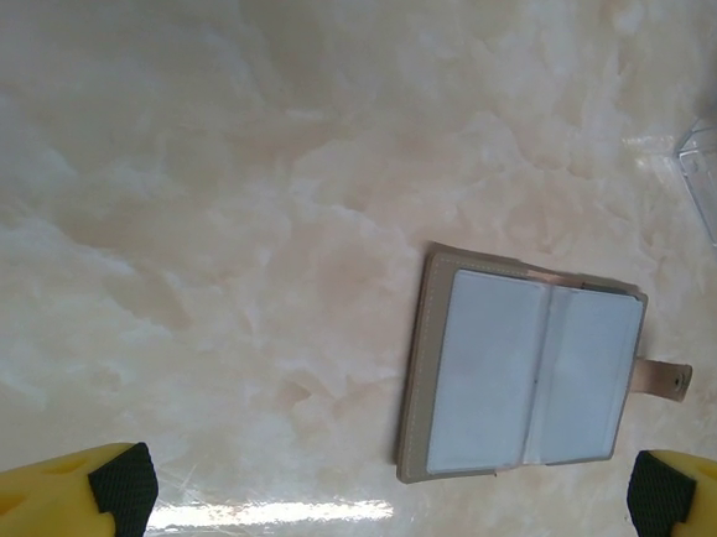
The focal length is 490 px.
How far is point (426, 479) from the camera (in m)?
0.227
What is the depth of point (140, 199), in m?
0.161
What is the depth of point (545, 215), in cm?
24.9
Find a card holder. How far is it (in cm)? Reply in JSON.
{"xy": [521, 366], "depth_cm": 24.2}
